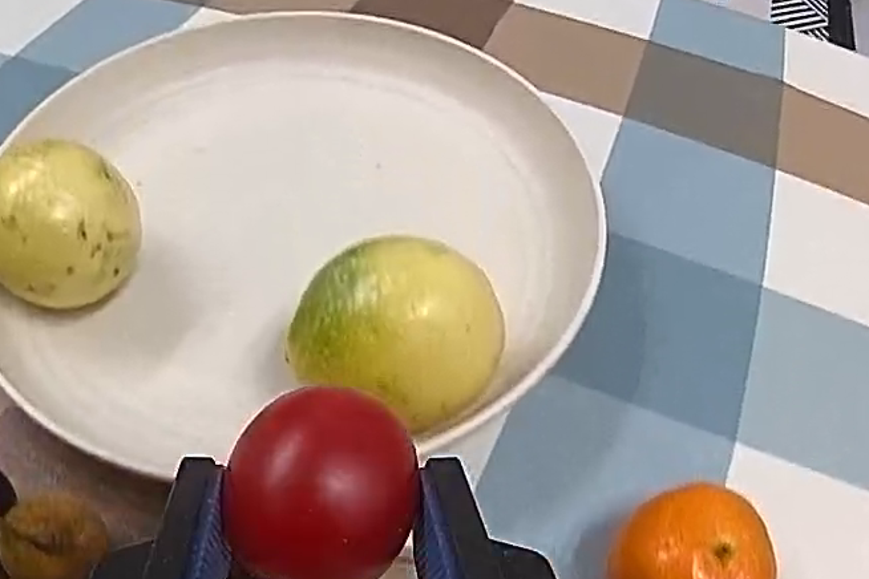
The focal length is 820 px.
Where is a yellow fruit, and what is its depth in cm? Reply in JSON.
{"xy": [57, 227], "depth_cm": 25.0}
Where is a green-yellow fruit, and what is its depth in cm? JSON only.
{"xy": [396, 327], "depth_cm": 21.6}
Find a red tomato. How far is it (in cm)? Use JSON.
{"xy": [323, 493], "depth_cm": 10.3}
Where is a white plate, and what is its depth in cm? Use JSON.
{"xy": [360, 85], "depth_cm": 35.5}
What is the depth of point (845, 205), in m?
0.307
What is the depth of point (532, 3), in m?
0.414
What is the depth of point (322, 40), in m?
0.355
